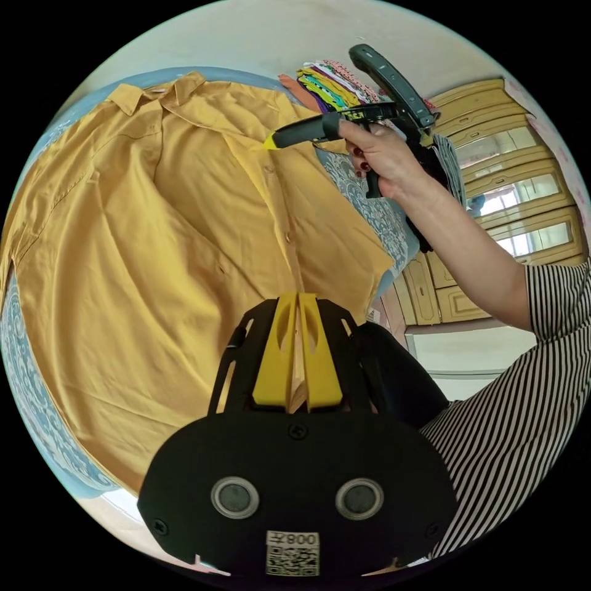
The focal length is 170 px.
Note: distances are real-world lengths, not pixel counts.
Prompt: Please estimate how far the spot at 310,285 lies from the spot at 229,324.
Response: About 16.3 cm

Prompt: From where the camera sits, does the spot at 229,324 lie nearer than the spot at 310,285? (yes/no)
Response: Yes

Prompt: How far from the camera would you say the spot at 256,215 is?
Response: About 28.5 cm

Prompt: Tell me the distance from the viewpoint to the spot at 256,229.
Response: About 28.2 cm

